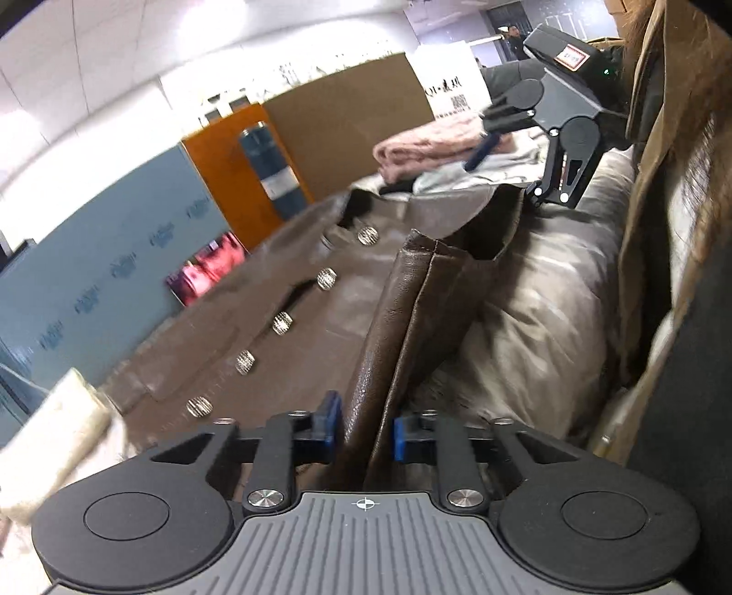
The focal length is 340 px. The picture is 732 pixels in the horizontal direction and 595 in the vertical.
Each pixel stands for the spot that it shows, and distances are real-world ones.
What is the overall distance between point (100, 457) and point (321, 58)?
512.7 centimetres

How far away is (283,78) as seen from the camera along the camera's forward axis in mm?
3600

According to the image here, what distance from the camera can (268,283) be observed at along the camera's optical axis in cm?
40.0

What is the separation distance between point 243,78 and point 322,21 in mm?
1586

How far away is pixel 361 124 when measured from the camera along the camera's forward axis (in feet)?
2.350

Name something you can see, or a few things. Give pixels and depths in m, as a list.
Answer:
- blue bottle [270,170]: 0.584 m
- folded pink knit [426,147]: 0.481 m
- orange box [229,183]: 0.612 m
- brown leather coat [293,293]: 0.341 m

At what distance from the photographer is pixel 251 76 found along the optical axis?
3.375 meters

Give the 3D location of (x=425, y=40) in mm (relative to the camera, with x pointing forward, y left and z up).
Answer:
(4235, -943, 4489)

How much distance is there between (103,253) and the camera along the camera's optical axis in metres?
0.423

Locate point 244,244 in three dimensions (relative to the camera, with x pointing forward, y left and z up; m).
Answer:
(0.664, 0.256, 0.143)

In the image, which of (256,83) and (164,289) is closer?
(164,289)

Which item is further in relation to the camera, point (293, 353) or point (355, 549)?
point (293, 353)

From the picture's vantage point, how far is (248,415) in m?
0.238

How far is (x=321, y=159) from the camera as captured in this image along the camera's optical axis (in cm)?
70.8

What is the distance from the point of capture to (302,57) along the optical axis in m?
3.624

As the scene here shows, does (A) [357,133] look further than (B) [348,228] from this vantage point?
Yes

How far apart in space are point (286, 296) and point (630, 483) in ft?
1.066

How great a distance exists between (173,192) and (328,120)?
1.252 ft
